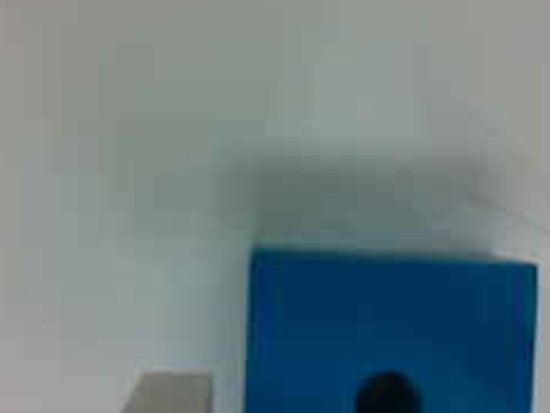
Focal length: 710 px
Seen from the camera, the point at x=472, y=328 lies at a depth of 0.176 m.
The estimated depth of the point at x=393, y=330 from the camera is 0.175 m.
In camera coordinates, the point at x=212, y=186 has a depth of 0.195 m.
